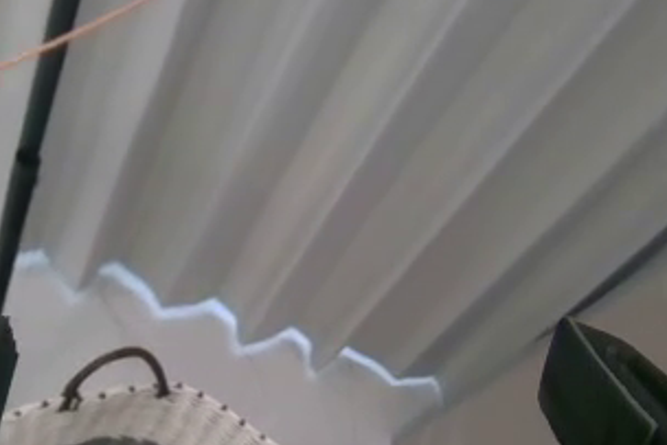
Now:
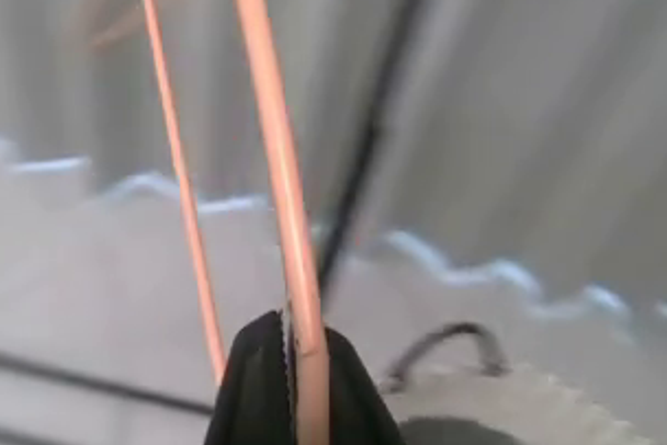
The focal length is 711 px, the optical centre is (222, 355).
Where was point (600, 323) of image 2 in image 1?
[294, 362]
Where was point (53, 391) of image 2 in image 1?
out of view
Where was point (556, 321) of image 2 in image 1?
[256, 358]
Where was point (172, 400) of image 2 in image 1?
out of view
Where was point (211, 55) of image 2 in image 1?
out of view
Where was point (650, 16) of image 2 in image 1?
[317, 97]
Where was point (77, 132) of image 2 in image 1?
out of view
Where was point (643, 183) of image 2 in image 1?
[320, 239]
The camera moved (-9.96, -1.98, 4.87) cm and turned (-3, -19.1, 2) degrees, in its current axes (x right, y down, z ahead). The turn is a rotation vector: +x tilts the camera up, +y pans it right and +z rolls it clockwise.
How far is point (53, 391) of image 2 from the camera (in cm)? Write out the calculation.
Match in image 1: out of view, so can't triangulate
Estimated depth ≈ 127.8 cm
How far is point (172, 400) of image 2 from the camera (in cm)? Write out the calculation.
Match in image 1: out of view, so can't triangulate
Estimated depth ≈ 129.3 cm
